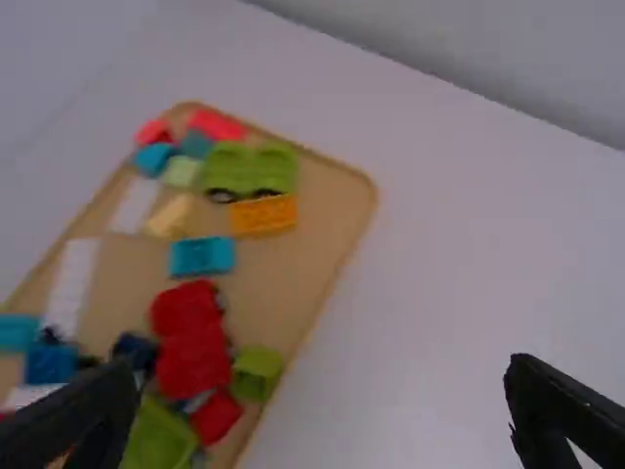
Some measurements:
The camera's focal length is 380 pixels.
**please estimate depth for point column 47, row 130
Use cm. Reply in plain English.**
The camera sees point column 47, row 130 at a depth of 45.1 centimeters.

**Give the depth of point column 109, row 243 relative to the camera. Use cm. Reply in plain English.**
Along the camera's viewing axis, point column 109, row 243 is 38.4 centimeters out.

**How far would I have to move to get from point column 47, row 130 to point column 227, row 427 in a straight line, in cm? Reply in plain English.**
A string stretched from point column 47, row 130 to point column 227, row 427 would measure 40.5 centimeters.

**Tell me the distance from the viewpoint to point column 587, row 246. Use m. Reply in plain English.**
The distance between the lens and point column 587, row 246 is 0.369 meters.

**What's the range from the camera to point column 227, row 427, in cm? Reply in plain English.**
Measured from the camera, point column 227, row 427 is 30.0 centimeters away.

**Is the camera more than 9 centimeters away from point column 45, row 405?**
no

